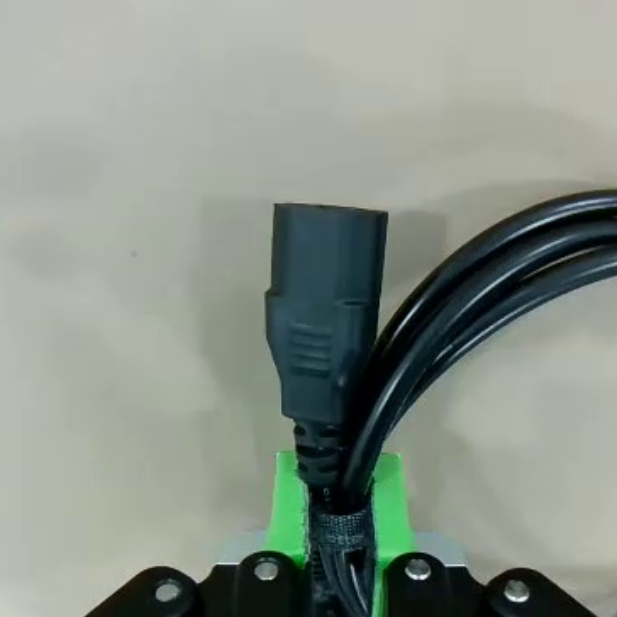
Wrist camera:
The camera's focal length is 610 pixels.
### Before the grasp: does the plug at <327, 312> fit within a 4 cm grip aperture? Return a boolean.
true

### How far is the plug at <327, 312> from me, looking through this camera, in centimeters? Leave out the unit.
11.6

